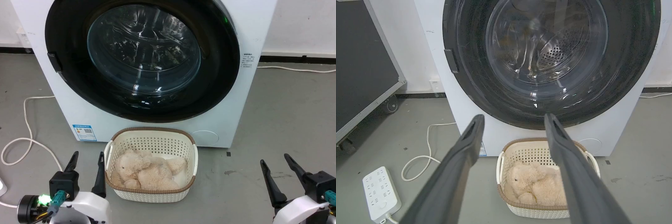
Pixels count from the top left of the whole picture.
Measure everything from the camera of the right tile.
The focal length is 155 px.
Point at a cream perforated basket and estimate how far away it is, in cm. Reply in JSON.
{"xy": [538, 213], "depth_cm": 43.0}
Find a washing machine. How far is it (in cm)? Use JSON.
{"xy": [466, 107], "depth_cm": 51.3}
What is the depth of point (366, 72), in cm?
81.0
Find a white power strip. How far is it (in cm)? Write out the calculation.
Location: (379, 194)
Opposite edges: (366, 201), (396, 189)
Span in pixels = √((396 - 366)² + (201 - 189)²) = 32 px
Physical span ≈ 11.2 cm
Depth = focal length × physical span / span in pixels = 155 × 11.2 / 32 = 54.2 cm
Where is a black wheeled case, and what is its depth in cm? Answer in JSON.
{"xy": [352, 63], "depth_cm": 73.4}
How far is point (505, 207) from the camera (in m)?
0.535
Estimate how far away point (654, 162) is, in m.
0.639
